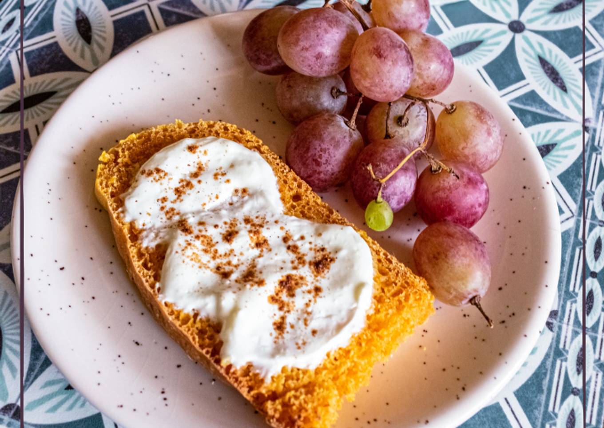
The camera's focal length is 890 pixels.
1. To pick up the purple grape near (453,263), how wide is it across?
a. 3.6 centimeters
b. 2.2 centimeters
b
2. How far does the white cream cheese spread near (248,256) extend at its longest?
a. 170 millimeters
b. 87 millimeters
b
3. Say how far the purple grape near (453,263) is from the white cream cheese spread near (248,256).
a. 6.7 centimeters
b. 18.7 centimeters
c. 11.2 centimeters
a
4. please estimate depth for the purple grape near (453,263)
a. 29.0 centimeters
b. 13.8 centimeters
a
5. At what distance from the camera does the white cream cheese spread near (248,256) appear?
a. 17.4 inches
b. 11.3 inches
b
